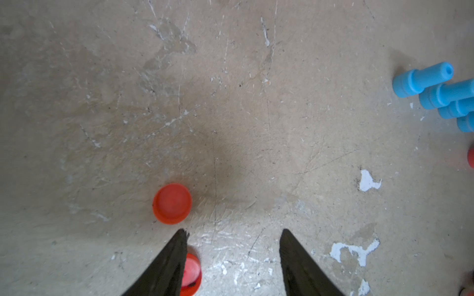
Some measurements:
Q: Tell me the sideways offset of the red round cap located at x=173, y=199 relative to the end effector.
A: Around 2 in to the left.
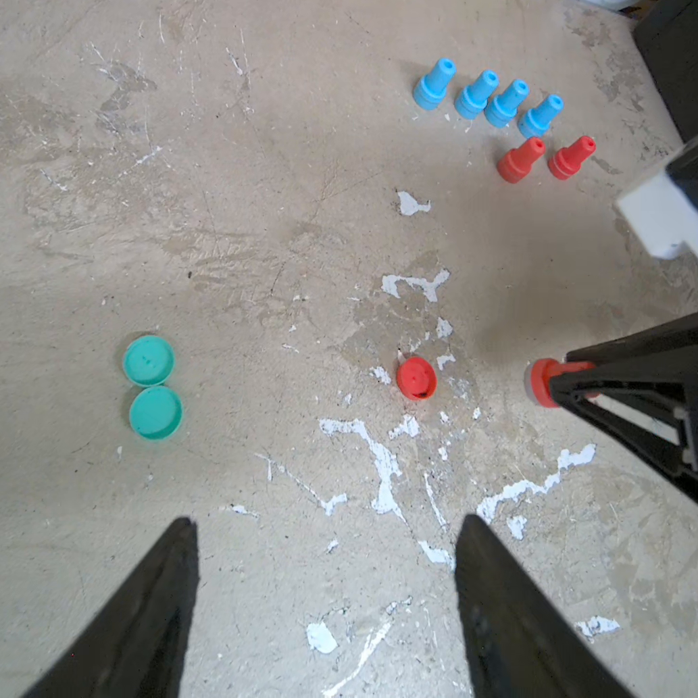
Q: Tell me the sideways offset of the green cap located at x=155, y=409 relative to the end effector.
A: Around 4 in to the left.
